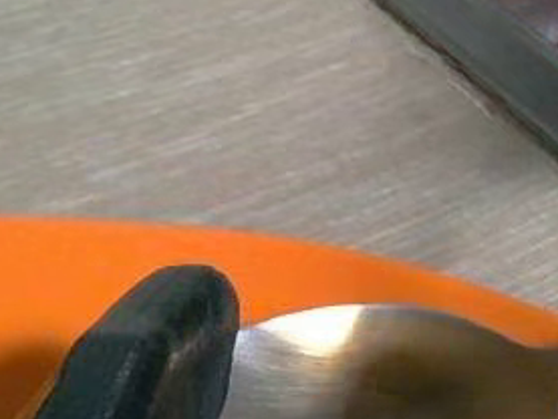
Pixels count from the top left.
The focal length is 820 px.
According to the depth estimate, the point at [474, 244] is 165 millimetres from the camera.
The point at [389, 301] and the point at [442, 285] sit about 10 millimetres from each other.
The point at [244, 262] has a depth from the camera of 150 millimetres.
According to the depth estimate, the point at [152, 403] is 72 millimetres from the camera.
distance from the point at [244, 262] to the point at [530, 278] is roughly 57 millimetres
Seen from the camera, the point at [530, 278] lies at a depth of 157 millimetres.
